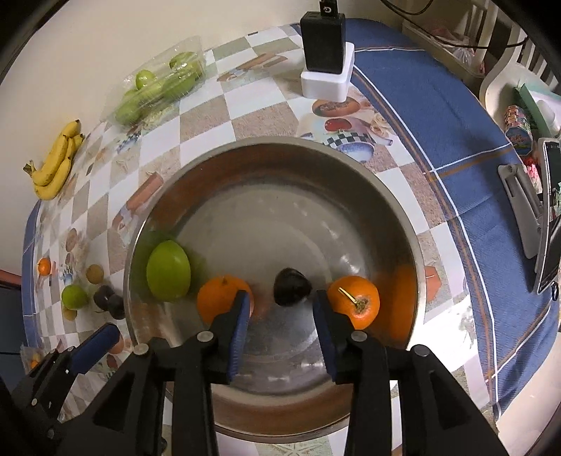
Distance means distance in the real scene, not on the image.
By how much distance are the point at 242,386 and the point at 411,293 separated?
149 millimetres

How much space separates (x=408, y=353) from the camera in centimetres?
6.7

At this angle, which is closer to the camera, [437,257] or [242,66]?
[437,257]

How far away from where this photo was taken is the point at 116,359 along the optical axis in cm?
17.5

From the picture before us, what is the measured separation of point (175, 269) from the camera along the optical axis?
153mm

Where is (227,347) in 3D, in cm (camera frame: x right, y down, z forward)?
(-2.0, 4.1, 7.4)

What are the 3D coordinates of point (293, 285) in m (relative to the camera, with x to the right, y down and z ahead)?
(0.010, 0.031, 0.148)

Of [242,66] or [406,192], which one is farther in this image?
[242,66]

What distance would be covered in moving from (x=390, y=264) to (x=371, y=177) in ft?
0.204

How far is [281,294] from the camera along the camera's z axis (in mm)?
150

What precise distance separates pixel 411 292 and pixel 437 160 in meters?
0.139

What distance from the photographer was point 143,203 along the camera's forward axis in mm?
210

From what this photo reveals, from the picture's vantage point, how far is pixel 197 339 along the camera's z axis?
0.075 metres

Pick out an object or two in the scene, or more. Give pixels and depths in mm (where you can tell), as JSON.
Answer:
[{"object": "white block", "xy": [325, 86], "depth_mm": 178}, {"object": "stem", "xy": [355, 302], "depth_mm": 118}, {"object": "stand", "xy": [523, 215]}, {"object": "steel bowl", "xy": [362, 205], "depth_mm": 147}, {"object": "dark plum", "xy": [291, 286], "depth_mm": 148}, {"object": "green fruit", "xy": [168, 270], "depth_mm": 151}]

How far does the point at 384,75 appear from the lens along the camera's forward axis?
0.193 m

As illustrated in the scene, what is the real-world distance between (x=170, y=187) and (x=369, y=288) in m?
0.174

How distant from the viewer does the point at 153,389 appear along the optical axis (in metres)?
0.052

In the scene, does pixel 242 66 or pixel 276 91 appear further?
pixel 242 66
